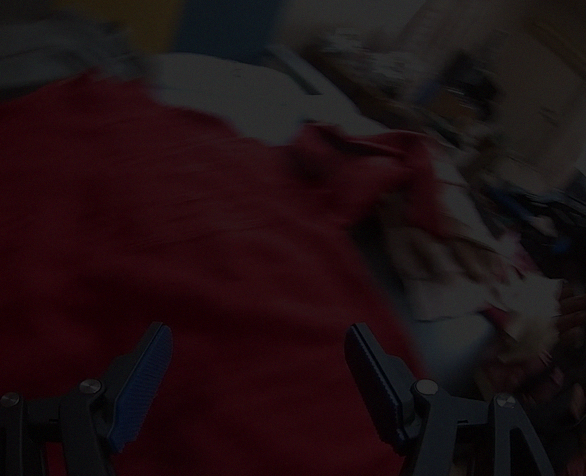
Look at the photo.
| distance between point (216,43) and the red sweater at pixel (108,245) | 88.8 centimetres. |
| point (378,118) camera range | 123.4 centimetres. |
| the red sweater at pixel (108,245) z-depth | 17.9 centimetres. |
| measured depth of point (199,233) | 21.6 centimetres. |
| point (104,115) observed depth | 25.4 centimetres. |
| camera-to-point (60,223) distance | 17.0 centimetres. |
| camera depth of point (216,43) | 79.3 centimetres. |
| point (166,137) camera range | 27.7 centimetres. |
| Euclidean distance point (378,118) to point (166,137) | 116.9 centimetres. |
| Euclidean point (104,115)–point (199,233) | 18.5 centimetres. |
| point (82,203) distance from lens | 18.7 centimetres. |
